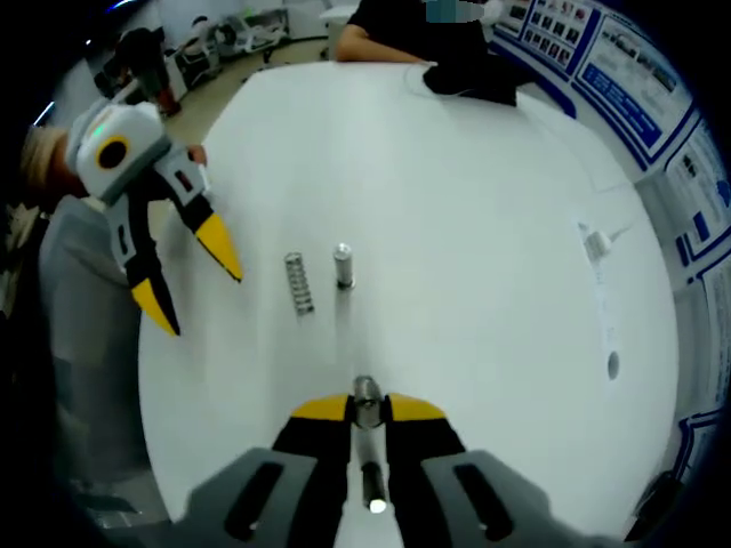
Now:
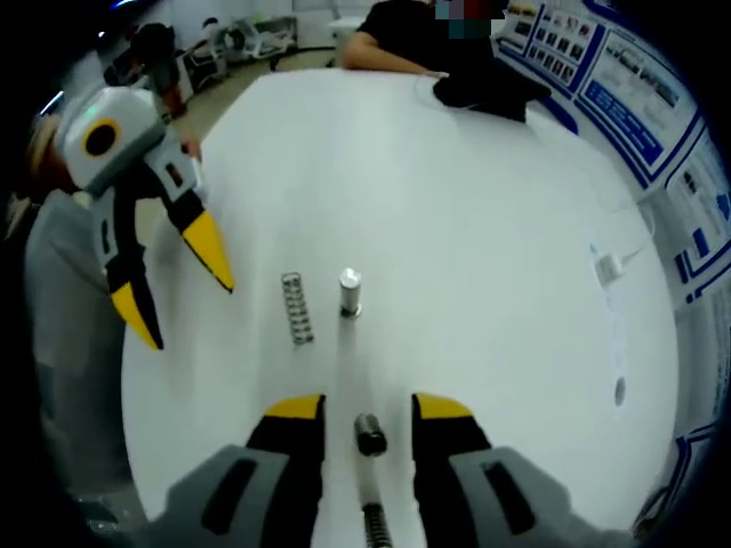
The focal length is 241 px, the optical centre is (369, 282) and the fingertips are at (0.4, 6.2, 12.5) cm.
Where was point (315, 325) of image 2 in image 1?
[315, 297]
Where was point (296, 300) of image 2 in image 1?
[298, 277]
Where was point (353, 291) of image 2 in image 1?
[346, 263]
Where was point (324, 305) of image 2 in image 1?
[323, 279]
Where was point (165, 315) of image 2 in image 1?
[180, 305]
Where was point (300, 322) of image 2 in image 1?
[302, 295]
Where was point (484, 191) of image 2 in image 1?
[472, 174]
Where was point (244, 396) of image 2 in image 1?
[257, 378]
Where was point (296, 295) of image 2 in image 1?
[298, 272]
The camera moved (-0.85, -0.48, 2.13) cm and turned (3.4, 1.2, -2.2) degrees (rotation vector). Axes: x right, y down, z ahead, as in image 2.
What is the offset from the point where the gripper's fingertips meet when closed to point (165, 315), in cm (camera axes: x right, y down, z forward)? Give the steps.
Same point in image 1: (180, 305)
Lens distortion: too large to triangulate
Estimated depth ~ 15.9 cm
Right of the camera ~ -18.6 cm
Down from the camera ~ 3.0 cm
Offset = (right, down, depth) - fingertips = (-18.6, 3.0, 15.9) - (0.4, 6.2, 12.5) = (-19.0, -3.2, 3.4) cm
Between the fingers? no
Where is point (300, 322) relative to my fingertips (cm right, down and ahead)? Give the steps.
Same point in image 1: (302, 295)
Lens distortion: too large to triangulate
Estimated depth ~ 16.6 cm
Right of the camera ~ -4.9 cm
Down from the camera ~ 2.9 cm
Offset = (right, down, depth) - fingertips = (-4.9, 2.9, 16.6) - (0.4, 6.2, 12.5) = (-5.3, -3.3, 4.1) cm
Between the fingers? no
